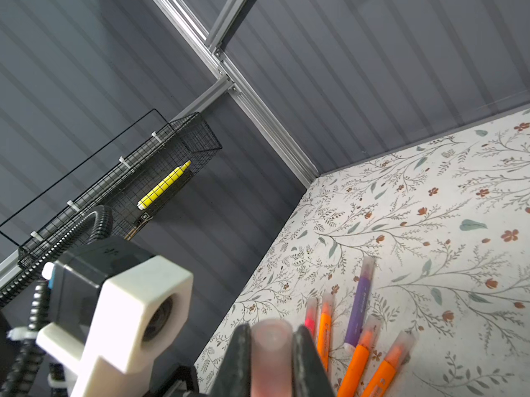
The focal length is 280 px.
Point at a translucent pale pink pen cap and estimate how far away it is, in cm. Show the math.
Position in the image: (400, 349)
Opposite edges: (390, 364), (410, 333)
Apparent size = sqrt((410 - 390)^2 + (364 - 333)^2) = 37 px
Physical size: about 3.7 cm
Distance from the camera = focal length * physical size / apparent size = 280 * 3.7 / 37 = 28.0 cm
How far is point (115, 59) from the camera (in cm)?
65.9
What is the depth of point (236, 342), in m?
0.078
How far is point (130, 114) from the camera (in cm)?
65.5
